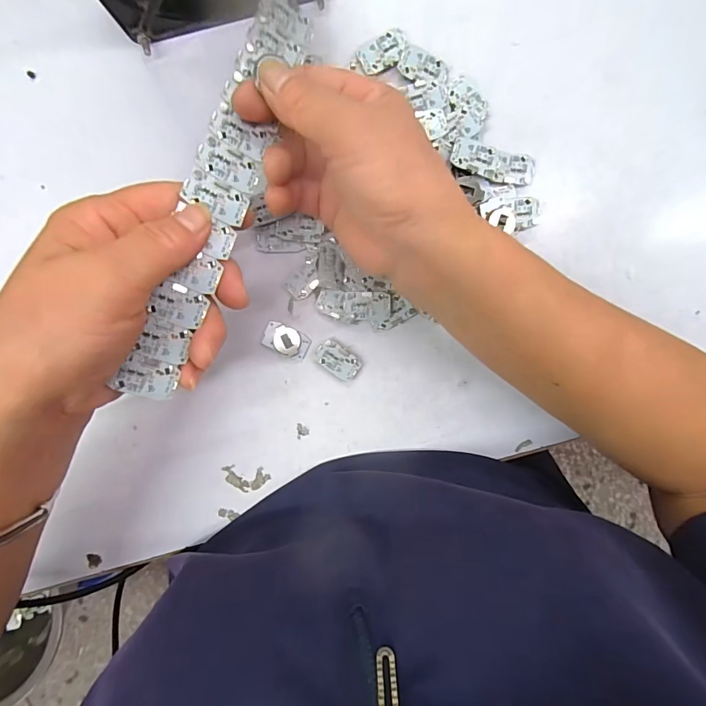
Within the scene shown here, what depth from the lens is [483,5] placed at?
24.0 cm

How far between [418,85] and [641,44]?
0.145m

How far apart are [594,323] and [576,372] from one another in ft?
0.082

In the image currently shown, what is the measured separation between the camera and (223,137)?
193 mm

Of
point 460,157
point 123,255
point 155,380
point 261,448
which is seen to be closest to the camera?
point 123,255

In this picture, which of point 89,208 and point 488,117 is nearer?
point 89,208

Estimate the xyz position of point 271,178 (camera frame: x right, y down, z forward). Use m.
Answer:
(-0.039, -0.084, 0.189)

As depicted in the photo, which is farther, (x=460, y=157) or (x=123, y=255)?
(x=460, y=157)

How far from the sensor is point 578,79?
24.7cm

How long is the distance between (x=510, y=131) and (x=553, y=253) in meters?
0.082

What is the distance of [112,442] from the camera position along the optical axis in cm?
27.2

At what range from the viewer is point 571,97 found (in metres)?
0.248

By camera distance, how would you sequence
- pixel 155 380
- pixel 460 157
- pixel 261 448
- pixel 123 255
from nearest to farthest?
pixel 123 255 → pixel 155 380 → pixel 460 157 → pixel 261 448

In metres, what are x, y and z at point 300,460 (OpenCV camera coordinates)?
(-0.037, 0.075, 0.277)

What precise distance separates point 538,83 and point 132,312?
0.269m

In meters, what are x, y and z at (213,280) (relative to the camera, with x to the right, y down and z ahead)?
(-0.068, -0.035, 0.193)

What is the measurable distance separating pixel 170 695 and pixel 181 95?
0.315 m

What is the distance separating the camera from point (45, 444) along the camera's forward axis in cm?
16.8

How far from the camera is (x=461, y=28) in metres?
0.241

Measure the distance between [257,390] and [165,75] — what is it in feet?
0.677

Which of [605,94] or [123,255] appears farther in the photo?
[605,94]

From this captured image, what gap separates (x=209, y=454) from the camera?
0.275 meters

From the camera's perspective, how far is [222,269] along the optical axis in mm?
195
